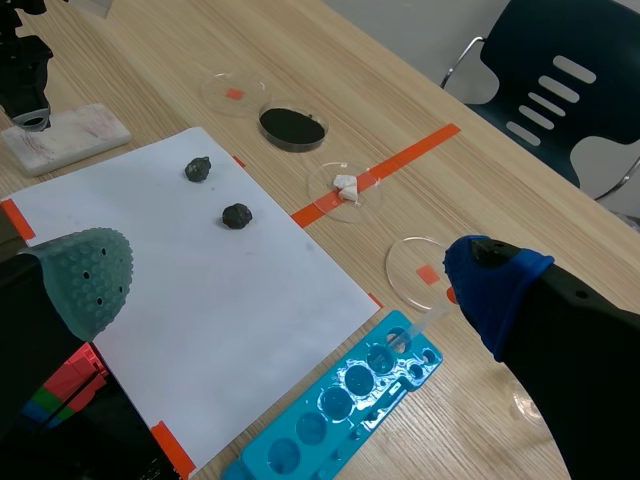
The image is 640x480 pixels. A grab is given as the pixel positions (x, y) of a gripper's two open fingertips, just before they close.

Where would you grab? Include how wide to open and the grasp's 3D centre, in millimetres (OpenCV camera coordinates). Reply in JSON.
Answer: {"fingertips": [[197, 219], [275, 220]], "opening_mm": 75, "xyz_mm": [-87, -18, 384]}

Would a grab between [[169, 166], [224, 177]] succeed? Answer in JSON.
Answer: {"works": true}

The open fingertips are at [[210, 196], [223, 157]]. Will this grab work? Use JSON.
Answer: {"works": false, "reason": "slips"}

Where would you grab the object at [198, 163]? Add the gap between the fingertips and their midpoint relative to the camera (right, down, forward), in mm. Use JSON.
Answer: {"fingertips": [[174, 172], [220, 172]], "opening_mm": 46, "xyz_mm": [-134, -68, 406]}

